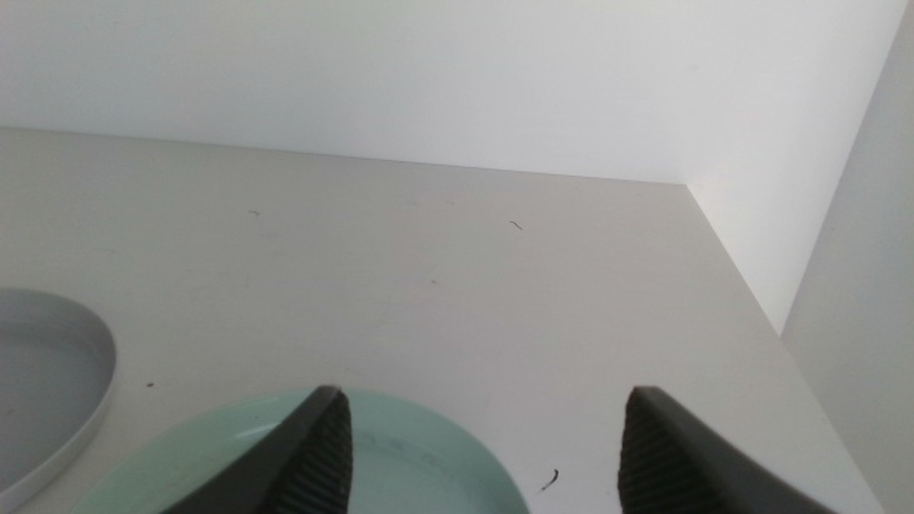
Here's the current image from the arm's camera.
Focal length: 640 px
alignment offset from the gripper's centerline to the mint green bowl at pixel 402,464 (millimetres; use signs: + is right and down): (-34, 130)
axial distance tip to the mint green bowl at pixel 402,464 (millimetres): 156
